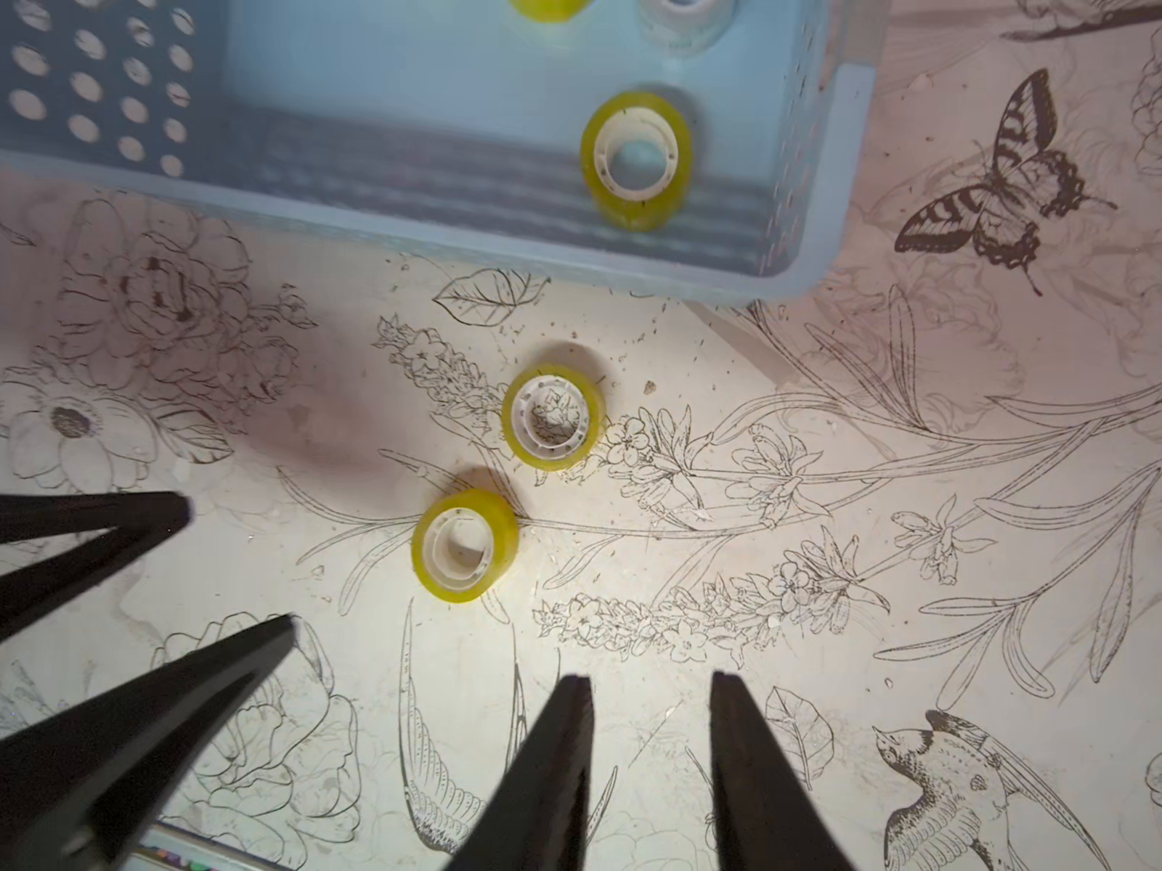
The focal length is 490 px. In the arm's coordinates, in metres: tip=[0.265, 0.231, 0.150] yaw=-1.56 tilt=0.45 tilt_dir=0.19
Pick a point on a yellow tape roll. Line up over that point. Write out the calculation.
Yellow tape roll: pixel (635, 116)
Where the gripper would land: (678, 533)
Offset right in the image ≈ -0.018 m
Offset up in the image ≈ 0.171 m
Image right, in the arm's axes = (cos(yaw), sin(yaw)) = (cos(-1.56), sin(-1.56)) = (0.011, -1.000)
Image up, in the arm's axes = (-sin(yaw), cos(yaw)) = (1.000, 0.011)
Move = offset right × image right + offset up × image up = -0.018 × (0.011, -1.000) + 0.171 × (1.000, 0.011) = (0.171, 0.020) m
Target = tip + move = (0.265, 0.231) + (0.171, 0.020) = (0.436, 0.251) m
Distance to move = √(0.171² + 0.020²) = 0.172 m
Already lined up (within 0.02 m)? 0.172 ≥ 0.02, so no
